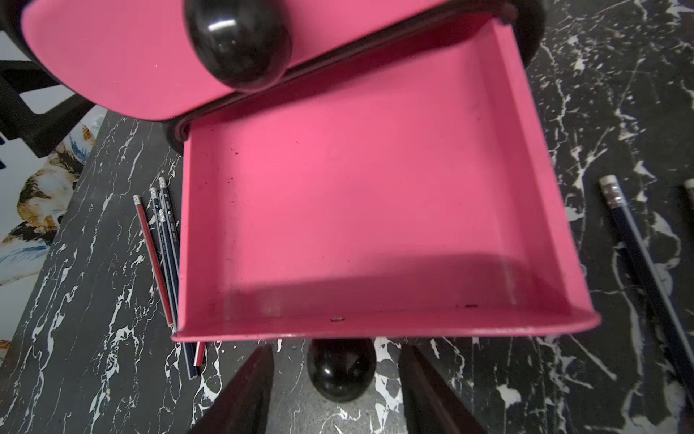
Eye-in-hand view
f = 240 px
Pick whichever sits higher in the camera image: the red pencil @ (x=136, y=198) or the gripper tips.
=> the red pencil @ (x=136, y=198)
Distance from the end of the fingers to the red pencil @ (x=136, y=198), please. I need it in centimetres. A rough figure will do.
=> 37 cm
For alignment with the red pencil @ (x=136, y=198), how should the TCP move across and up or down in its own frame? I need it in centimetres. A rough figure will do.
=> 28 cm left; 3 cm down
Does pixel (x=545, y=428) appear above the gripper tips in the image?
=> no
